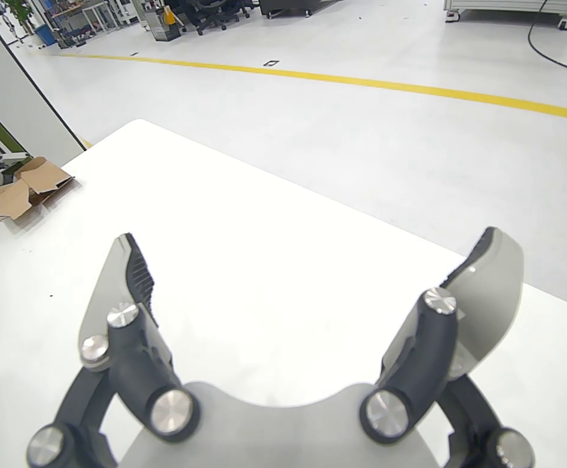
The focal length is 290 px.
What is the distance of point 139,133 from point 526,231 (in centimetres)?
125.3

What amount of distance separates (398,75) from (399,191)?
1083mm

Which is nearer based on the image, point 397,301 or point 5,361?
point 397,301

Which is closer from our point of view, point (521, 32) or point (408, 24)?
point (521, 32)

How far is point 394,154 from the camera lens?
1.336 m

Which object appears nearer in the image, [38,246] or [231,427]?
[231,427]

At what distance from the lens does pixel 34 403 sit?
0.316 metres

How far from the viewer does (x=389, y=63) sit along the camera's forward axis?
6.198 ft

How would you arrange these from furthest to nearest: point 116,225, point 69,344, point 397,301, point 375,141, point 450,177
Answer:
point 375,141 → point 450,177 → point 116,225 → point 69,344 → point 397,301

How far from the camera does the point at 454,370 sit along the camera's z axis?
0.248 feet

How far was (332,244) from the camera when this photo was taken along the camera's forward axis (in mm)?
347

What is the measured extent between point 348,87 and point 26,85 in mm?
1731

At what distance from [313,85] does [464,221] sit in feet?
4.749

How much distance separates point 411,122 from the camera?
146.2 cm

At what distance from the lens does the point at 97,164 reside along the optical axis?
59.0 centimetres

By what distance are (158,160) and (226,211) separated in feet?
0.757

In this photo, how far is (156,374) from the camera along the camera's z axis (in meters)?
0.068

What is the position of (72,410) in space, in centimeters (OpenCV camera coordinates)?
(-5.3, 4.4, 7.2)

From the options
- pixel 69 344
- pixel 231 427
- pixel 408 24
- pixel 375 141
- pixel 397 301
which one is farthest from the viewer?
pixel 408 24

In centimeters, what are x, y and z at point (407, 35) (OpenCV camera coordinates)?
(100.8, -162.8, 211.7)

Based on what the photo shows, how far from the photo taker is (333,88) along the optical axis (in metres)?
1.866

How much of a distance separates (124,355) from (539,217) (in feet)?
4.347

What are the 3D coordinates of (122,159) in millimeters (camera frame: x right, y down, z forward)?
(-332, -155, 582)
